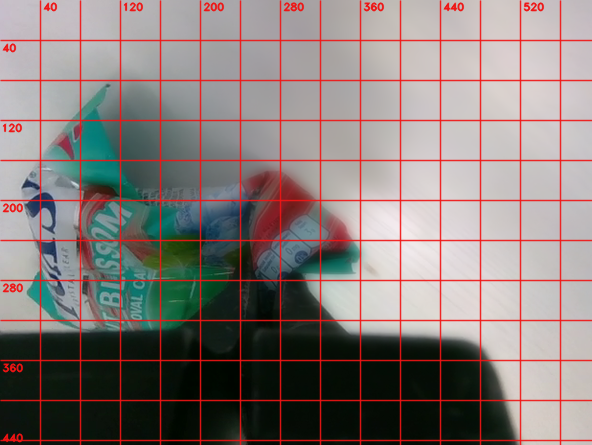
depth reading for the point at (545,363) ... 19.0 centimeters
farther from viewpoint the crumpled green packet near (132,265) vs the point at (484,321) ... the point at (484,321)
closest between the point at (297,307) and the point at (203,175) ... the point at (297,307)
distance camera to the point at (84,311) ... 14.9 centimeters
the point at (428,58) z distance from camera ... 12.9 centimeters
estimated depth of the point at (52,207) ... 12.8 centimeters
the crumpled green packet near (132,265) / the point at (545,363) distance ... 20.1 centimeters
